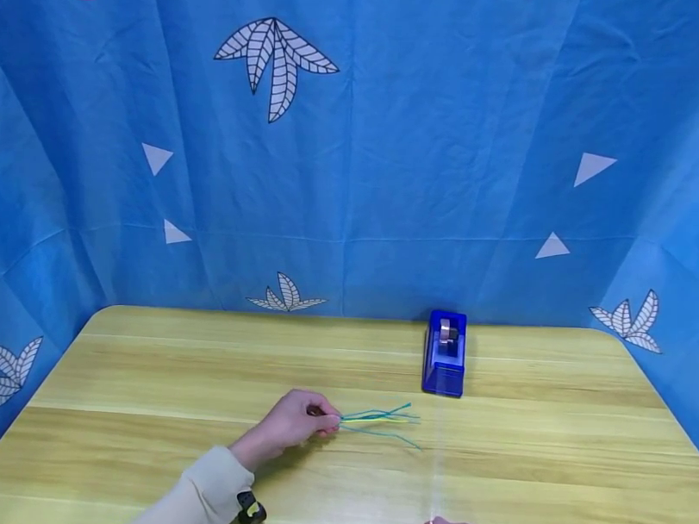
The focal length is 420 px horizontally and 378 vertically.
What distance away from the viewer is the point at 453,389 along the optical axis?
0.656 meters

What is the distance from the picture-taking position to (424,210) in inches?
25.54

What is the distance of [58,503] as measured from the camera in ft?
1.589

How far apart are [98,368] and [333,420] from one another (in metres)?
0.428

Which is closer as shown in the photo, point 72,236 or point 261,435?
point 261,435

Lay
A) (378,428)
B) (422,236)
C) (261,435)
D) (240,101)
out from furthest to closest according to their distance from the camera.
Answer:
1. (422,236)
2. (378,428)
3. (240,101)
4. (261,435)

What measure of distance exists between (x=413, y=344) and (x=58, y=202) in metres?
0.677

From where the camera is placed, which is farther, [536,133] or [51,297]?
[51,297]

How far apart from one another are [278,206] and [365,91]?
0.215 metres

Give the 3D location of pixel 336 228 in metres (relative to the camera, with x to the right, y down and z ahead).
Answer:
(-0.021, -0.058, 0.658)

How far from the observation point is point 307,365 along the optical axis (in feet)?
2.373

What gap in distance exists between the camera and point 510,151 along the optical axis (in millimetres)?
602

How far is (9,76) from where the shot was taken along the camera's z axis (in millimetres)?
531

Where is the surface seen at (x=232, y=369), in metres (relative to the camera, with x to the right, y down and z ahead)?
(-0.204, 0.209, 0.703)

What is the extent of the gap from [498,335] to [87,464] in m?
0.721

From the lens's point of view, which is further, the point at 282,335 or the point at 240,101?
the point at 282,335

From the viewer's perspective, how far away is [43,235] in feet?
2.143

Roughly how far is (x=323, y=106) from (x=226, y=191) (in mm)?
200

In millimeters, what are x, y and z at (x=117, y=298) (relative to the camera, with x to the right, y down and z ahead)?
(-468, 80, 798)

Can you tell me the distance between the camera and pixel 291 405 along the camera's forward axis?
21.42 inches

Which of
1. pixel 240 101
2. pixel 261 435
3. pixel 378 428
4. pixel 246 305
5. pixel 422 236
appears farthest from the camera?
pixel 246 305

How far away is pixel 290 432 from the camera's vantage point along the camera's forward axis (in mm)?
506

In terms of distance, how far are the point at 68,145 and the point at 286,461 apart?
0.609 m
